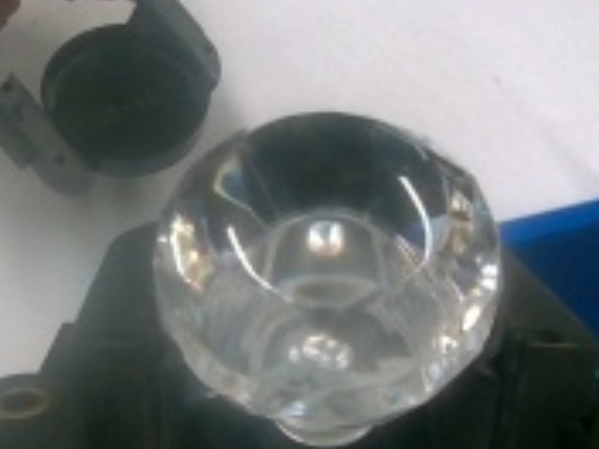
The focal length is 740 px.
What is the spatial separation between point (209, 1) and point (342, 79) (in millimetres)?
84

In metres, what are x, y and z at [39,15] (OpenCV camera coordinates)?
(-0.125, -0.100, 0.351)

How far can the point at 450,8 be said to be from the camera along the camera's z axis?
1.225ft

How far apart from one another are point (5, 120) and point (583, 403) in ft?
0.63

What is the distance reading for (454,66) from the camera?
1.131ft

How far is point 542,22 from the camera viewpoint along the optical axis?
0.37 m

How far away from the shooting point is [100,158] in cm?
22.8

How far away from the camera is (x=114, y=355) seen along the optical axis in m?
0.07

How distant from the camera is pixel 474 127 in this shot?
319mm

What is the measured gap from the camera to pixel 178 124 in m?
0.24

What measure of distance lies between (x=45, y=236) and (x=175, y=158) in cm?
6.5

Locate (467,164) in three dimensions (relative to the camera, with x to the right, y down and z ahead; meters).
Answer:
(0.067, -0.023, 0.304)

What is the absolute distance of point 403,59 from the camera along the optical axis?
1.136 feet

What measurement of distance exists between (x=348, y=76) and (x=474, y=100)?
5.5 centimetres

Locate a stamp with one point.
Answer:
(321,280)
